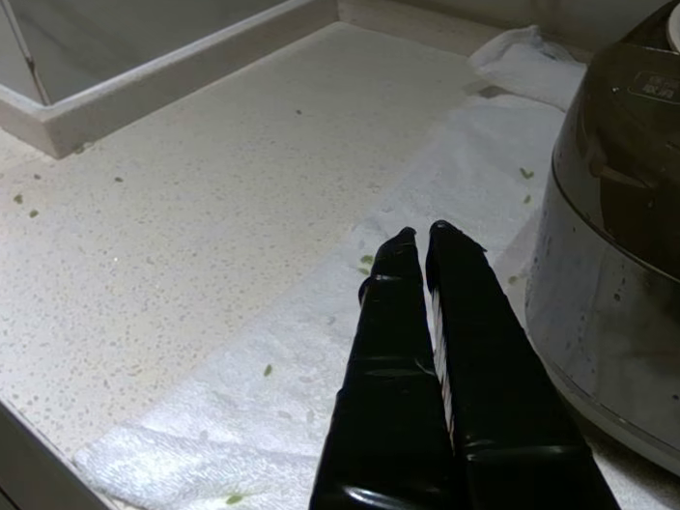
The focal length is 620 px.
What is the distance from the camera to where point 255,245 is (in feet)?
1.597

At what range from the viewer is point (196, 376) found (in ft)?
1.280

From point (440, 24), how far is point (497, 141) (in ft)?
0.785

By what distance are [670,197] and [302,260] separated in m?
0.300

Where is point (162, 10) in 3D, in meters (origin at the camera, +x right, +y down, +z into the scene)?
(-0.178, -0.245, 0.640)

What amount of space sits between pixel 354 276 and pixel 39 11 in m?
0.363

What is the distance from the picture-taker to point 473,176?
52.7 centimetres

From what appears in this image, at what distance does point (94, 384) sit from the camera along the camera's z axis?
39.7 cm

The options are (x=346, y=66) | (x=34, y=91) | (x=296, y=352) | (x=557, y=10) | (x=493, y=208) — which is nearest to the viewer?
(x=296, y=352)

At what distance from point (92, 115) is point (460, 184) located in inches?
14.00

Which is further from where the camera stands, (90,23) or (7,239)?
(90,23)

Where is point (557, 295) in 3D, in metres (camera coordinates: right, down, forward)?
(0.100, 0.019, 0.278)

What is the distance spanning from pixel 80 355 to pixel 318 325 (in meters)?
0.157

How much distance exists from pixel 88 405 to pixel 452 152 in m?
0.359

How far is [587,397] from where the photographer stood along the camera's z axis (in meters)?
0.279

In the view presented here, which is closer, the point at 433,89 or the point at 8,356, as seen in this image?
the point at 8,356

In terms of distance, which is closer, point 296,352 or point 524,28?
point 296,352

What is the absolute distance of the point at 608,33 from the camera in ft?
2.042

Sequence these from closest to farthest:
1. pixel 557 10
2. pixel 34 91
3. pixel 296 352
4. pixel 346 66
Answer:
1. pixel 296 352
2. pixel 34 91
3. pixel 557 10
4. pixel 346 66

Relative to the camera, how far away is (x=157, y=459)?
342mm

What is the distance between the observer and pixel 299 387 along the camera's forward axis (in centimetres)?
37.4

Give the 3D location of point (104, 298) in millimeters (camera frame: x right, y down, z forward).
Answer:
(-168, 32, 454)

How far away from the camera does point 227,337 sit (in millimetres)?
417
